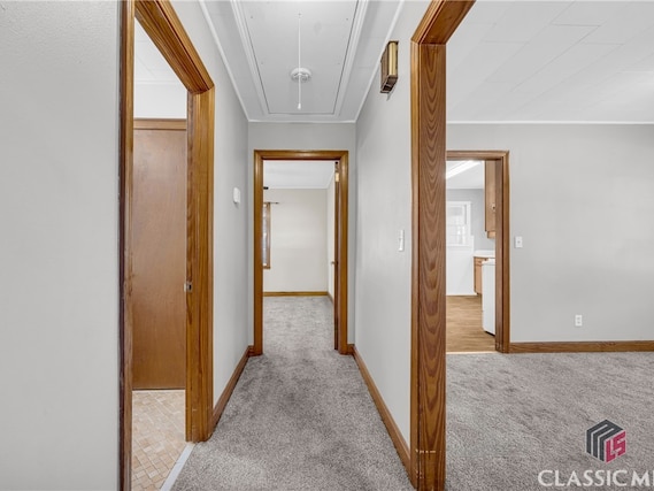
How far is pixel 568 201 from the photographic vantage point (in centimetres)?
348

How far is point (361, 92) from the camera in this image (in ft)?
8.73

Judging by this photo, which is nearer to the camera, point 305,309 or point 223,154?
point 223,154

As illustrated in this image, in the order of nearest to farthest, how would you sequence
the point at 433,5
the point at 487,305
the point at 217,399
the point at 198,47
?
the point at 433,5
the point at 198,47
the point at 217,399
the point at 487,305

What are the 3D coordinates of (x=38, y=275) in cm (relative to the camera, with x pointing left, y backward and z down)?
(61, -66, 6)

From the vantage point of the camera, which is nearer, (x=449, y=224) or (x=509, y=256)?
(x=509, y=256)

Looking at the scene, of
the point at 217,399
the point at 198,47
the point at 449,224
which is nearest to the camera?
the point at 198,47

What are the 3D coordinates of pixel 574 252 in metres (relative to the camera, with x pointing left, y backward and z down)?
(-2.55, -3.47, 0.07)

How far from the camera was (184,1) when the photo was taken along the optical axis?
4.71 feet

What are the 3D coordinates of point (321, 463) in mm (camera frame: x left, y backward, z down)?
(33, -1629, 1100)

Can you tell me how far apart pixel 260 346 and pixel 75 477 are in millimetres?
2496

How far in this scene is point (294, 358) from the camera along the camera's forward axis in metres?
3.14

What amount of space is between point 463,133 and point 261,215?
7.46 feet

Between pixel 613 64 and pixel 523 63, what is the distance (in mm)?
660

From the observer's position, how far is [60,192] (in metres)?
0.71

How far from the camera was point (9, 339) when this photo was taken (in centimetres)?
59

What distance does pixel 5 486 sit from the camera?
1.89 ft

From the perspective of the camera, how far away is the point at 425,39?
143 centimetres

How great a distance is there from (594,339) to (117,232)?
14.3ft

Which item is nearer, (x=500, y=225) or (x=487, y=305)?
(x=500, y=225)

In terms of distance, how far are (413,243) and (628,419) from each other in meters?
2.01

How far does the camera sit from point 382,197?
2191 mm

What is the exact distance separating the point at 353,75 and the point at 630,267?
3.49 metres
